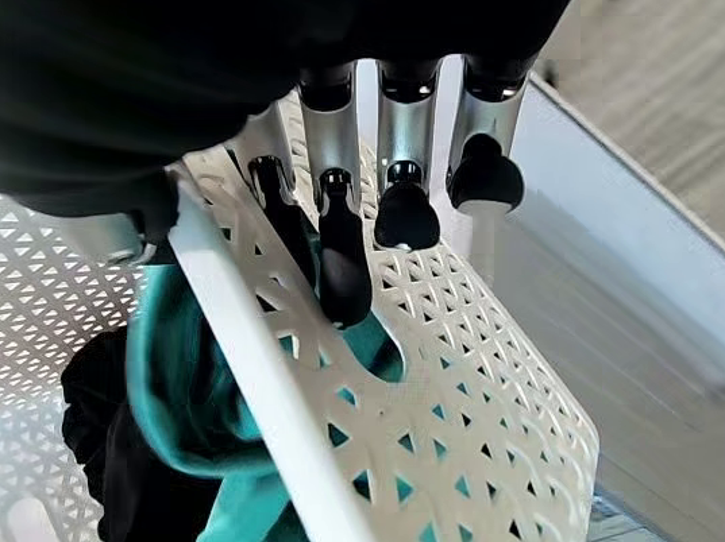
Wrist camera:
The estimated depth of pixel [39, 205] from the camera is 2.6 in.
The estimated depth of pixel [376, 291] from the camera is 5.7 in.
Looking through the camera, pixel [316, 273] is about 4.2 in away.
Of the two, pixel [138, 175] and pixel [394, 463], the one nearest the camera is pixel [138, 175].
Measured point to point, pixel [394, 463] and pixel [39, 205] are 3.1 in apart.
